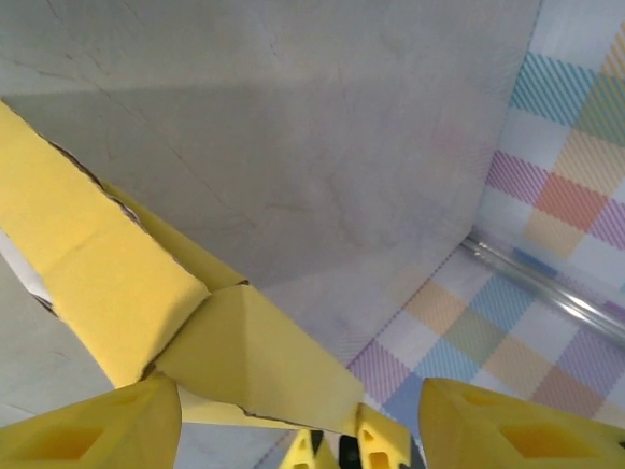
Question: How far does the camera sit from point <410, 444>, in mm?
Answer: 242mm

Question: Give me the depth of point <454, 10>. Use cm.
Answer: 35.9cm

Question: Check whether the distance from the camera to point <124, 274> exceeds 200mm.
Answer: no

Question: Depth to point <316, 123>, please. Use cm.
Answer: 30.4cm

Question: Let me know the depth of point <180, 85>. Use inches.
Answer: 8.2in

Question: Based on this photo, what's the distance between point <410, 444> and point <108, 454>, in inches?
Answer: 8.7in

